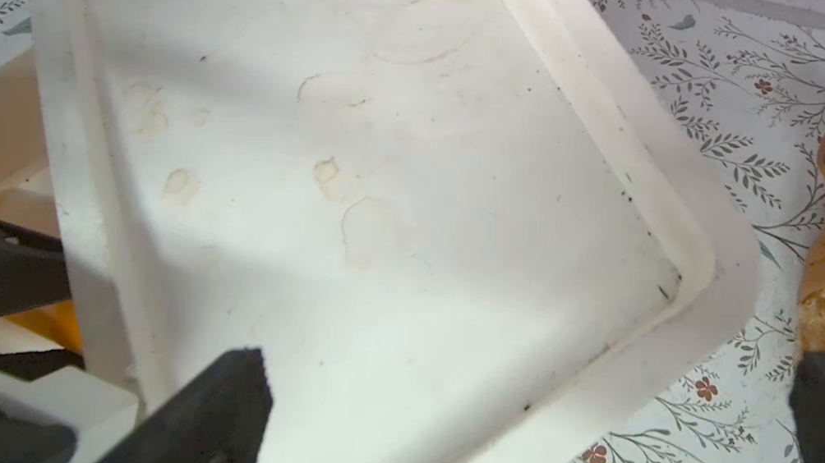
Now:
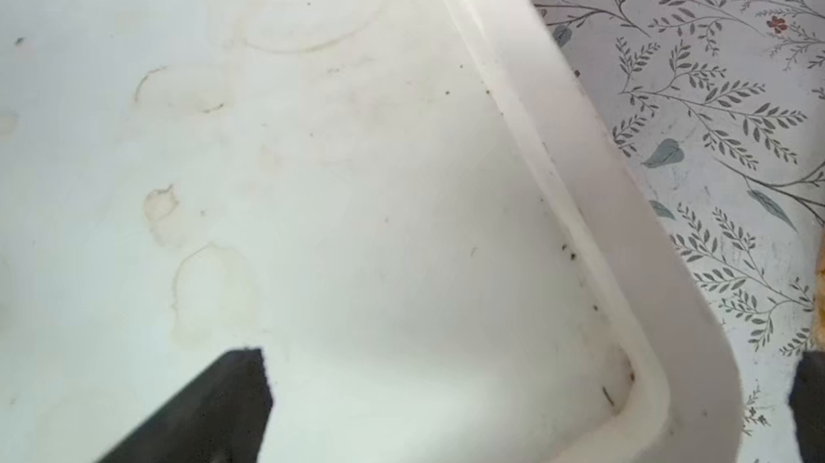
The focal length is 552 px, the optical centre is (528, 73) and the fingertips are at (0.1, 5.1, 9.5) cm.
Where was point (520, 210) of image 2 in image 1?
[589, 169]
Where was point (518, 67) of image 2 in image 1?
[601, 63]
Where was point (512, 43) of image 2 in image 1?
[594, 47]
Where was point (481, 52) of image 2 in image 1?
[559, 57]
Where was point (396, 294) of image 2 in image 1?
[505, 228]
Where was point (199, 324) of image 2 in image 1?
[363, 253]
